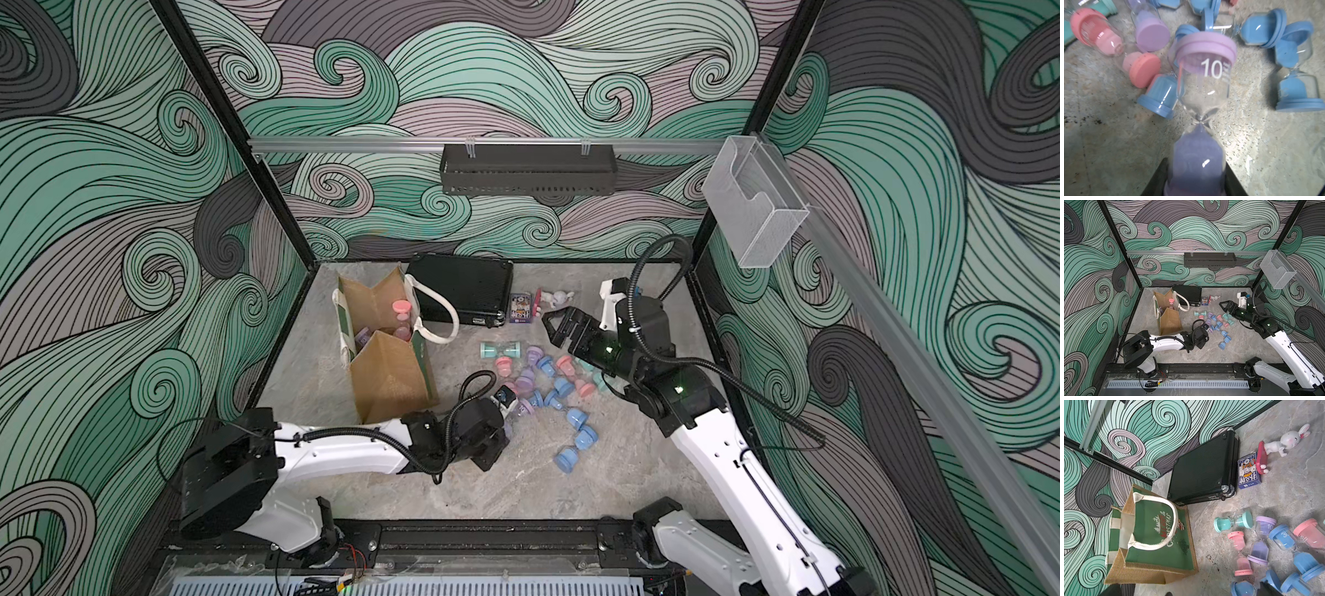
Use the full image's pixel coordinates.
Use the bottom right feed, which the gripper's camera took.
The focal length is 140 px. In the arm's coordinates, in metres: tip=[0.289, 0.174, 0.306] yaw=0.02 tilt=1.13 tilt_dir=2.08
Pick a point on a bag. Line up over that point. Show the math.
Bag: at (1155, 538)
Going straight down, the gripper lands at: (1290, 590)
Gap right in the image ≈ -0.265 m
Gap up in the image ≈ 0.116 m
Image right, in the arm's axes = (cos(yaw), sin(yaw)) = (cos(0.02), sin(0.02)) = (1.000, 0.020)
Image up, in the arm's axes = (-sin(yaw), cos(yaw)) = (-0.020, 1.000)
Move = gap right × image right + gap up × image up = -0.265 × (1.000, 0.020) + 0.116 × (-0.020, 1.000) = (-0.267, 0.111) m
Target = tip + move = (0.289, 0.174) + (-0.267, 0.111) = (0.022, 0.285) m
Distance to move = √((-0.267)² + 0.111²) = 0.289 m
Lined up before moving (within 0.02 m)? 0.289 ≥ 0.02, so no
